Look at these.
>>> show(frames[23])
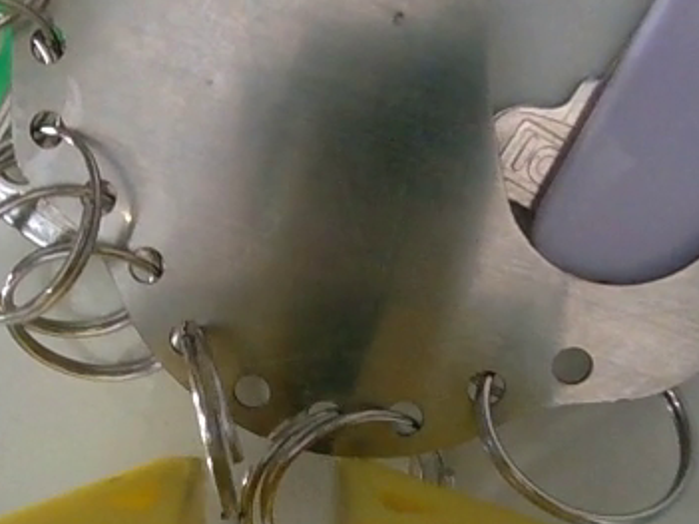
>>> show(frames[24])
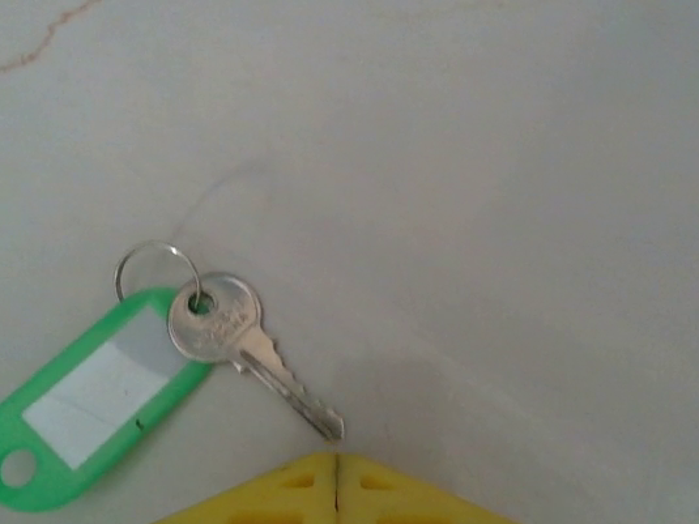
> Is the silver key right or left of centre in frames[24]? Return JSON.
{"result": "left"}
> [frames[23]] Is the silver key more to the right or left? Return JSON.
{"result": "right"}
